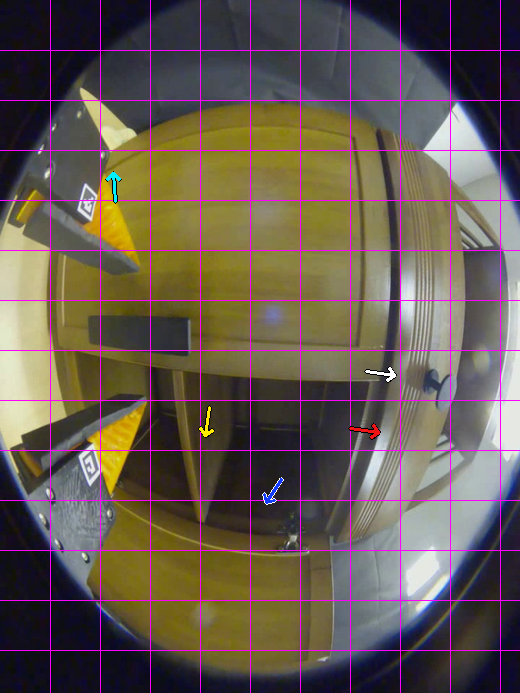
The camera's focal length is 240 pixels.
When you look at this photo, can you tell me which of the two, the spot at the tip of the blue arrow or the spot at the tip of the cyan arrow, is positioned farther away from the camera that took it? the spot at the tip of the blue arrow
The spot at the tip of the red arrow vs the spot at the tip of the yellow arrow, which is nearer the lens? the spot at the tip of the red arrow
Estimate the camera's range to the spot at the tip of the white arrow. about 206 mm
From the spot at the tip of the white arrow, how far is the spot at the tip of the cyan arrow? about 487 mm
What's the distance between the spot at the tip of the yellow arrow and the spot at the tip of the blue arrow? about 215 mm
